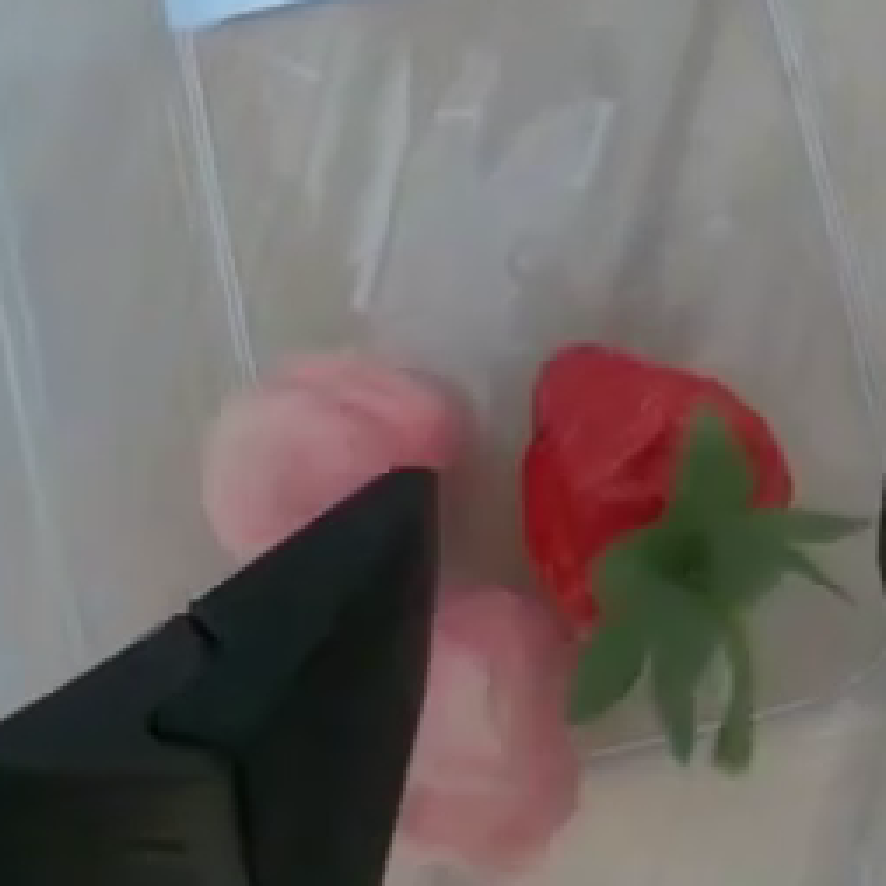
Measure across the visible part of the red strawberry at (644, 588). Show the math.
Real span ≈ 4.4 cm
Opposite edges: (595, 715), (723, 385)
Span in the image = √((723 - 595)² + (715 - 385)²) = 354 px
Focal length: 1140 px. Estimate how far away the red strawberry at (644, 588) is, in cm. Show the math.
Distance = focal length · real span / span in the image = 1140 · 4.4 / 354 = 14.2 cm
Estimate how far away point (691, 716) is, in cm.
14.4
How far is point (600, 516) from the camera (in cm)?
13.3
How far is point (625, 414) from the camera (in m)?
0.136
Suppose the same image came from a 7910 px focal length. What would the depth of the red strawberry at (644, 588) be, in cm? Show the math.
Distance = focal length · real span / span in the image = 7910 · 4.4 / 354 = 98.3 cm
